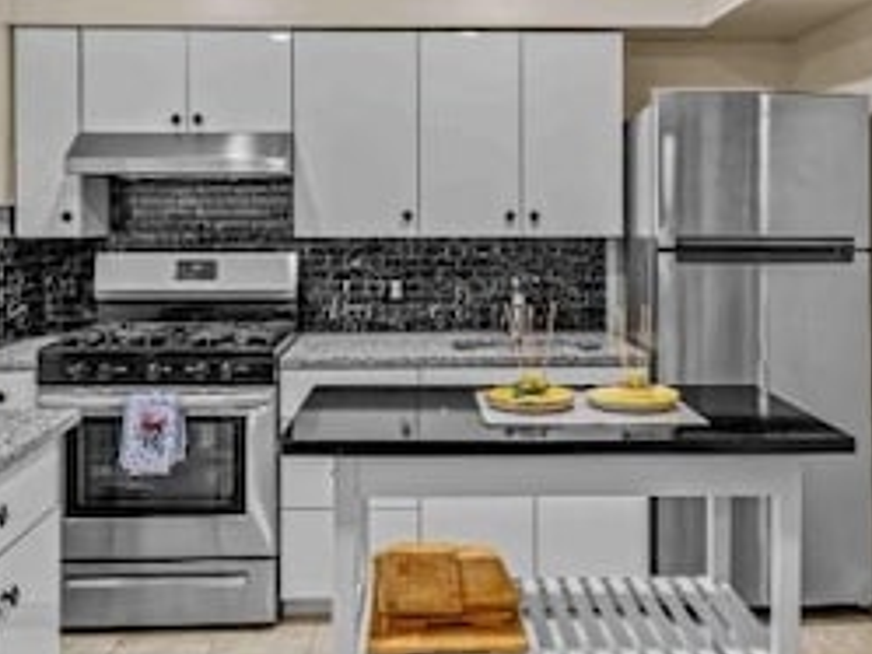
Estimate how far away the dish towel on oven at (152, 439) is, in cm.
381.6
